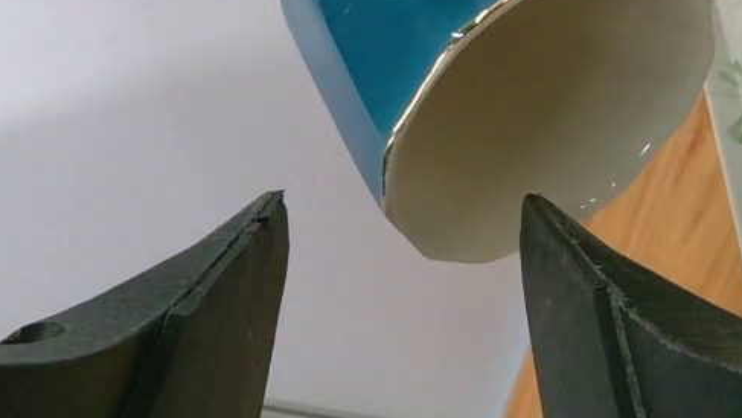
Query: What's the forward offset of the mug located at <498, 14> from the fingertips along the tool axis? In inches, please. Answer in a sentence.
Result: The forward offset of the mug located at <498, 14> from the gripper's fingertips along the approach axis is 0.3 in.
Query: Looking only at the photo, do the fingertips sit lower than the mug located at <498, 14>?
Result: Yes.
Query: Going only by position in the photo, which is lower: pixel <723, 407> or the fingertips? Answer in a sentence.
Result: Pixel <723, 407> is lower in the photo.
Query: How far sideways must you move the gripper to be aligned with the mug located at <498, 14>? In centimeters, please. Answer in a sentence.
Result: For the fingers to line up with the mug located at <498, 14>, the hand should shift 1.7 cm to the right.
